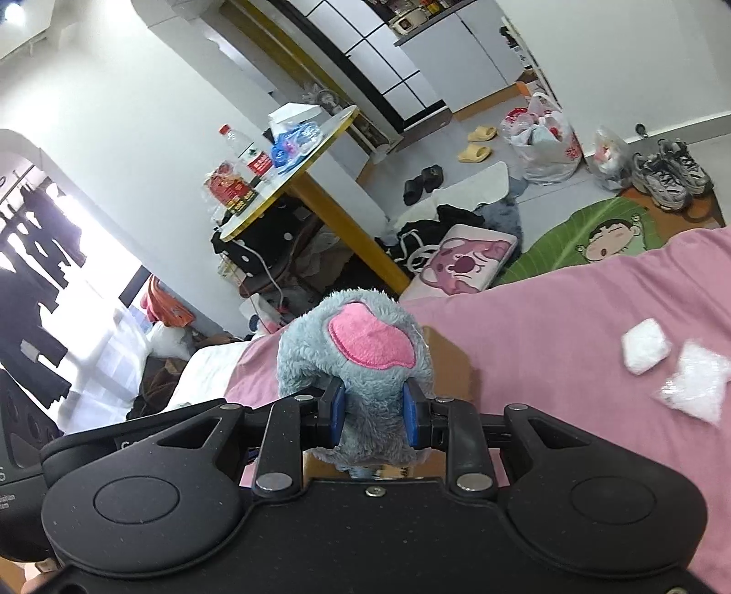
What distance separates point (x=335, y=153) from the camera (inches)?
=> 95
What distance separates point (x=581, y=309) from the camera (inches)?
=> 12
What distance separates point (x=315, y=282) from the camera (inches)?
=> 62
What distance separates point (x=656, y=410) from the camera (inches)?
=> 8
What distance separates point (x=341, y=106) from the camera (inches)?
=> 98
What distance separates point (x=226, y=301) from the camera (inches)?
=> 61
